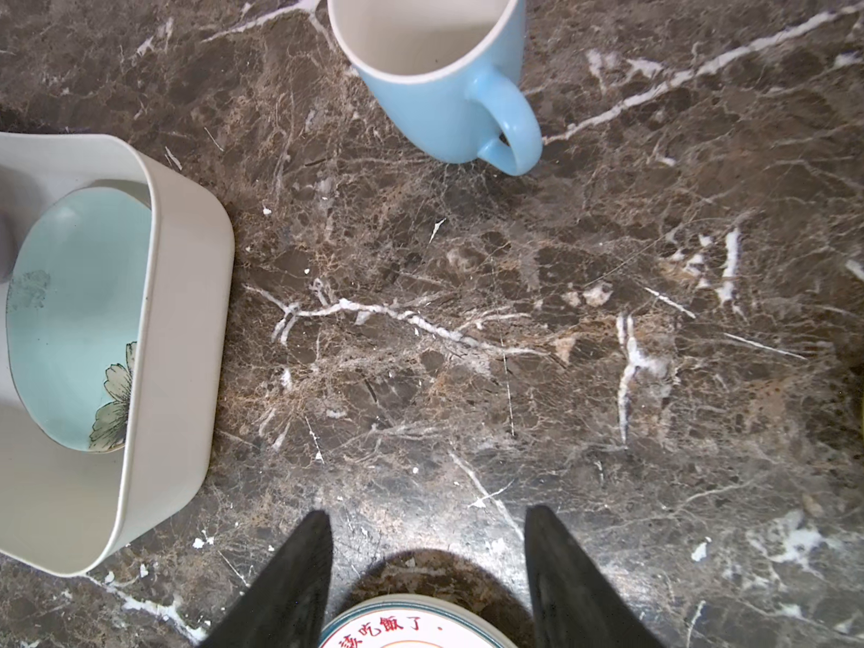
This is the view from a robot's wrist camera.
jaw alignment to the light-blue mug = 12 millimetres right, 100 millimetres up
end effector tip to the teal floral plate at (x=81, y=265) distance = 390 millimetres
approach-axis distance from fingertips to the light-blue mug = 112 millimetres
